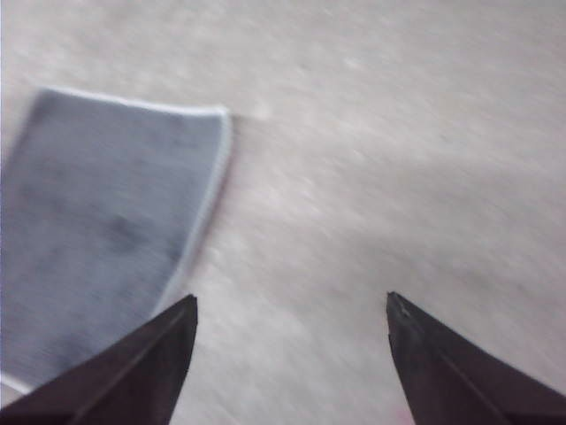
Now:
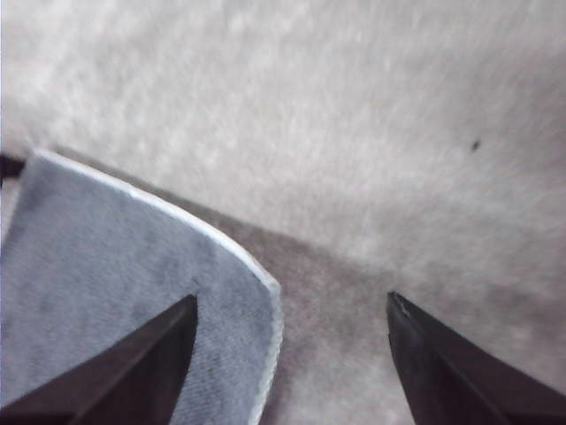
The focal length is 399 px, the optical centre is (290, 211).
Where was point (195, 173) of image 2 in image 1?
[163, 90]
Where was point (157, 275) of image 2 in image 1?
[145, 142]
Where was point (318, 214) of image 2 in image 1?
[239, 101]
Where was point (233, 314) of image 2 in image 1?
[196, 150]
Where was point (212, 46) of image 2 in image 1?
[167, 27]
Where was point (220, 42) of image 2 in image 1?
[172, 25]
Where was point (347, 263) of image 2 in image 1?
[255, 118]
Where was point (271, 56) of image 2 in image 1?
[205, 32]
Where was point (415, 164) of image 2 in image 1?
[283, 75]
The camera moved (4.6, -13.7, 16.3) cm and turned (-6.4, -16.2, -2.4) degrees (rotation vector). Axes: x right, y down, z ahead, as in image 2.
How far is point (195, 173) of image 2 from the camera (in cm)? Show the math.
In image 1: (163, 90)
Lens distortion: small
Without the rotation = (163, 90) rotated by (6.4, 16.2, 2.4) degrees = (283, 43)
Shift in y = 43 − 173 = -130 px
Pixels from centre = 43 − 211 = -168 px
Depth = (focal length × move down − pixels from centre × move ahead) / shift = (399 × (-13.7) − (-168) × 16.3) / (-130) = (-5466.3 − (-2738.4)) / (-130) = -2727.9 / (-130) = 21.0 cm
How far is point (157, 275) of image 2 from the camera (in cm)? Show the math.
In image 1: (145, 142)
Lens distortion: small
Without the rotation = (145, 142) rotated by (6.4, 16.2, 2.4) degrees = (265, 97)
Shift in y = 97 − 275 = -178 px
Pixels from centre = 97 − 211 = -114 px
Depth = (focal length × move down − pixels from centre × move ahead) / shift = (399 × (-13.7) − (-114) × 16.3) / (-178) = (-5466.3 − (-1858.2)) / (-178) = -3608.1 / (-178) = 20.3 cm
